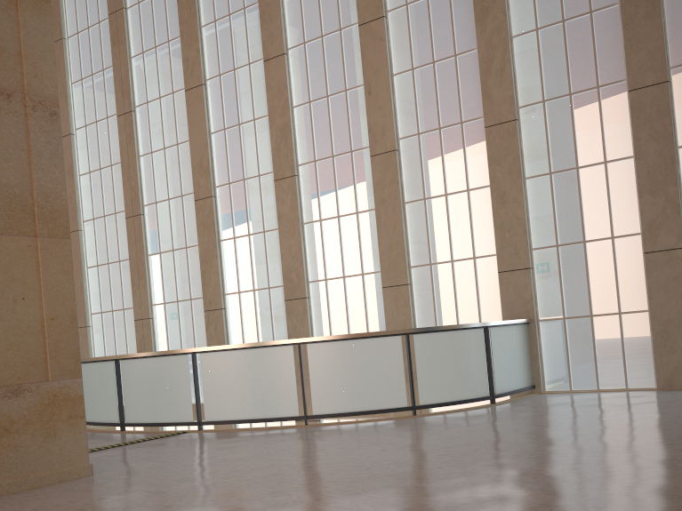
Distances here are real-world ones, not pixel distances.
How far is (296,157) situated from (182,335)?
7.06 meters

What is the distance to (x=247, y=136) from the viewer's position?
23934mm

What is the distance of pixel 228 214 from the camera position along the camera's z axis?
79.6 feet

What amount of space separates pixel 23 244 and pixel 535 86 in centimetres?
1257

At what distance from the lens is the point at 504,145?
754 inches

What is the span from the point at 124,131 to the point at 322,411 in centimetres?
1516

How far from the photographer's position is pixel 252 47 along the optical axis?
78.5 ft

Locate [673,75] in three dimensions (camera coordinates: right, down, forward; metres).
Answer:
(6.95, -3.74, 17.25)

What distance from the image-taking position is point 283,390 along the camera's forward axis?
1570cm

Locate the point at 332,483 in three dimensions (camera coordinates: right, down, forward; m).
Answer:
(-0.09, 2.67, 9.06)

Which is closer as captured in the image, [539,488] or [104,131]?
[539,488]

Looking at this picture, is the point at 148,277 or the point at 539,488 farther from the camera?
the point at 148,277

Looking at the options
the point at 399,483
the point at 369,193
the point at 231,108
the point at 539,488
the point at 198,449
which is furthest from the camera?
the point at 231,108

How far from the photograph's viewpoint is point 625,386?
17.4 meters

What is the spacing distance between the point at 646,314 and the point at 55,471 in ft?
41.3

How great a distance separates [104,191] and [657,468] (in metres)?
23.0

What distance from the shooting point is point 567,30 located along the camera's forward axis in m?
18.6

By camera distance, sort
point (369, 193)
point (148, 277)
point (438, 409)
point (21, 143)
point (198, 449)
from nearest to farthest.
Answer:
point (21, 143) < point (198, 449) < point (438, 409) < point (369, 193) < point (148, 277)

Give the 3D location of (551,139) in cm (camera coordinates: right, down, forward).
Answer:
(483, -265, 1866)

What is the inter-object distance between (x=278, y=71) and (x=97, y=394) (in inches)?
417

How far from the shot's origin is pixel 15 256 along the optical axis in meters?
10.8

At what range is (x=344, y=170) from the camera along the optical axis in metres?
21.9

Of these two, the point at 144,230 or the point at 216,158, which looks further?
the point at 144,230
